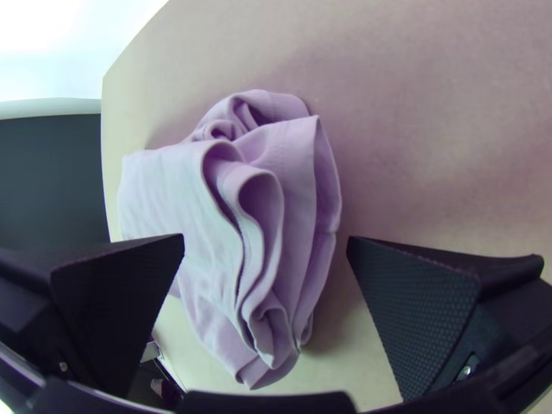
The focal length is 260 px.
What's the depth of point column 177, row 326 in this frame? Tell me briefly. Estimated at 37 centimetres.
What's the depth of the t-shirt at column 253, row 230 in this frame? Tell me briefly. Estimated at 11 centimetres.
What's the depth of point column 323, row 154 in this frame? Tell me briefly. Estimated at 10 centimetres.
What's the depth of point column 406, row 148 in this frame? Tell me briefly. Estimated at 11 centimetres.
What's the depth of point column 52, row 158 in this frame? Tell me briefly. Estimated at 112 centimetres.
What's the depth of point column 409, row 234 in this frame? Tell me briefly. Estimated at 11 centimetres.
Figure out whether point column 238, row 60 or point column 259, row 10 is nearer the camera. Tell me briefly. Going with point column 259, row 10.
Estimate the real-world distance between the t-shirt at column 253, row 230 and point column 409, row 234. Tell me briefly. Approximately 7 centimetres.
